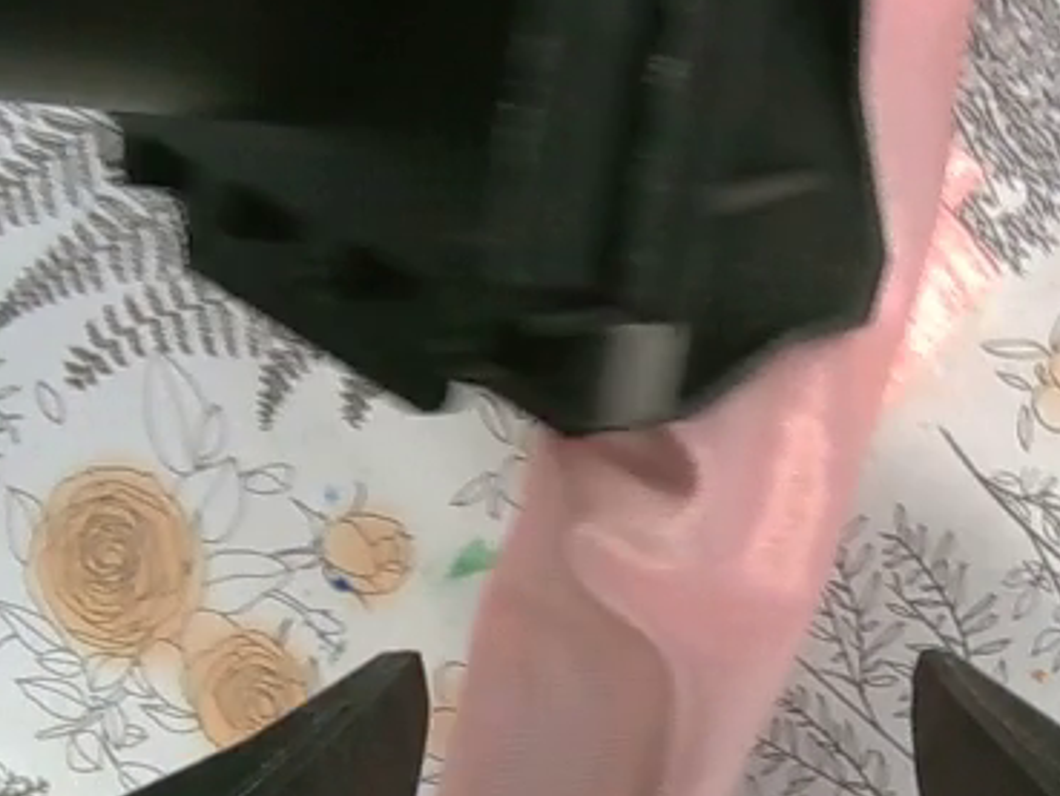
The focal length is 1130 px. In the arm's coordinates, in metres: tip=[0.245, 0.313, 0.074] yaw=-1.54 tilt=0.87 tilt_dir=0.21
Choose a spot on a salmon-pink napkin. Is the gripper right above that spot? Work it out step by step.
Salmon-pink napkin: pixel (653, 593)
Spot straight below the gripper: (691, 663)
Error right in the image ≈ -0.006 m
Error up in the image ≈ 0.010 m
Image right, in the arm's axes = (cos(yaw), sin(yaw)) = (cos(-1.54), sin(-1.54)) = (0.031, -1.000)
Image up, in the arm's axes = (-sin(yaw), cos(yaw)) = (1.000, 0.031)
Move = error right · image right + error up · image up = -0.006 · (0.031, -1.000) + 0.010 · (1.000, 0.031) = (0.010, 0.006) m
Target = tip + move = (0.245, 0.313) + (0.010, 0.006) = (0.255, 0.319) m
Length of the move = √(0.010² + 0.006²) = 0.012 m
Lined up (within 0.02 m)? 0.012 < 0.02, so yes
